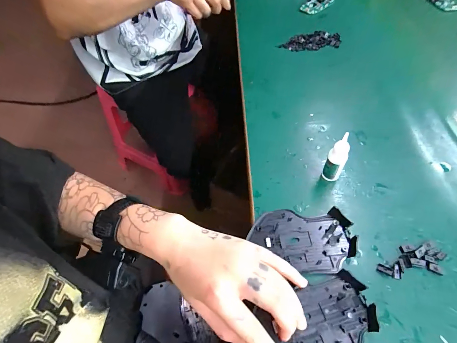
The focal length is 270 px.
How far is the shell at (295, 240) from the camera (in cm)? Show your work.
Edges: (249, 241), (356, 236)
Actual size ≈ 11.9 cm
Size in pixels = √((356 − 249)² + (241 − 236)²) = 107 px
Depth = focal length × actual size ÷ size in pixels = 270 × 11.9 ÷ 107 = 30.0 cm
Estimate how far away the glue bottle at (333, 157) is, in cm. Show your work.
Edges: (348, 132), (327, 181)
Actual size ≈ 6.5 cm
Size in pixels = √((348 − 327)² + (181 − 132)²) = 53 px
Depth = focal length × actual size ÷ size in pixels = 270 × 6.5 ÷ 53 = 33.1 cm
